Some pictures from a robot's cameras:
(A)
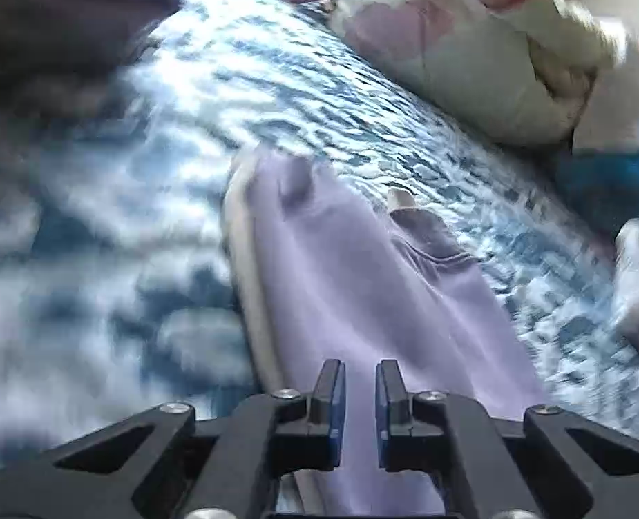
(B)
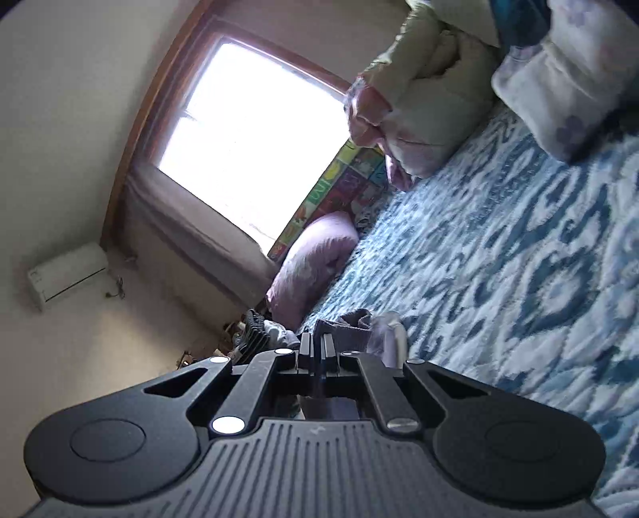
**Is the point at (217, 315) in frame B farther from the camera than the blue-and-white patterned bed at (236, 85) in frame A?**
yes

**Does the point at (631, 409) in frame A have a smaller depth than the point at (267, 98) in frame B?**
yes

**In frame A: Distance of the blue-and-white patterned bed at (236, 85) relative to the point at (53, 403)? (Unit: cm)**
around 39.7 cm

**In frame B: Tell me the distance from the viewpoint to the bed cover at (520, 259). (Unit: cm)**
around 24.0 cm

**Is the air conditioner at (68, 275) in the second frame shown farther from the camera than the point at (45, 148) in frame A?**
yes

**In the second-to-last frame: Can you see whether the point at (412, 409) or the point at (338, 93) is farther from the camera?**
the point at (338, 93)

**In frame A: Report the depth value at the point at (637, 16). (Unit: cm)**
around 141.7 cm

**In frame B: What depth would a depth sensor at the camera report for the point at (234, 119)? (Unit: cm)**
around 189.6 cm

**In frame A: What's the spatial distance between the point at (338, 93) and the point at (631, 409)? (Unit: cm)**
around 53.2 cm

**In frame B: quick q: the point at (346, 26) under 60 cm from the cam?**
no

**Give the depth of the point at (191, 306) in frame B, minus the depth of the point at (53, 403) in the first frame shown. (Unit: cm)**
231.9 cm

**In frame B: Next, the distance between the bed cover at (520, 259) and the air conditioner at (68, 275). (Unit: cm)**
around 272.4 cm

